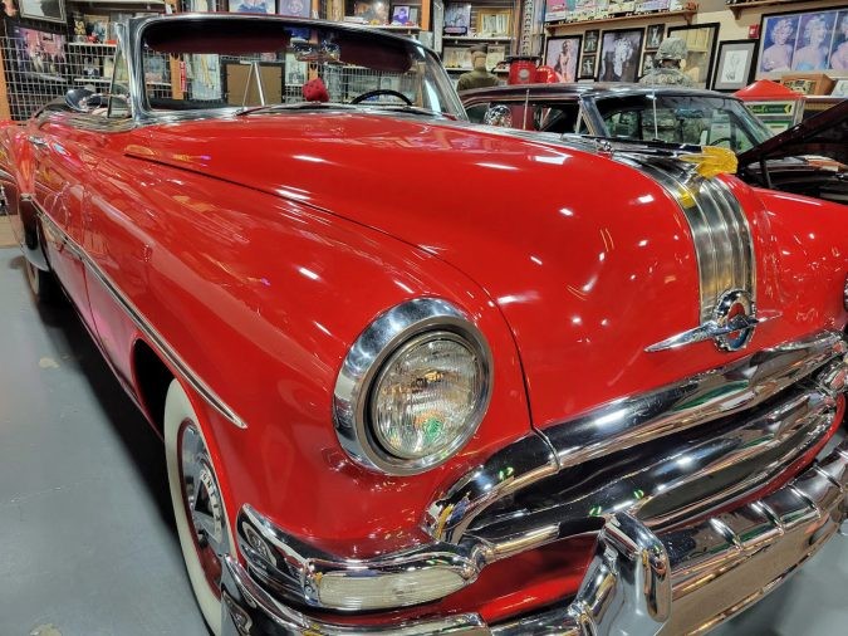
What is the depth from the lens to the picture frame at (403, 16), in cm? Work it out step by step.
Opposite edges: (391, 15), (419, 15)
True size across the line of sight: about 26.9 cm
Size in pixels = 419 - 391 = 28 px
Focal length: about 630 px
Depth = focal length * true size / size in pixels = 630 * 26.9 / 28 = 605.2 cm
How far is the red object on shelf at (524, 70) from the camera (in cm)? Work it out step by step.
Opposite edges: (508, 65), (538, 65)
True size across the line of sight: about 25.5 cm
Size in pixels = 538 - 508 = 30 px
Depth = focal length * true size / size in pixels = 630 * 25.5 / 30 = 535.5 cm
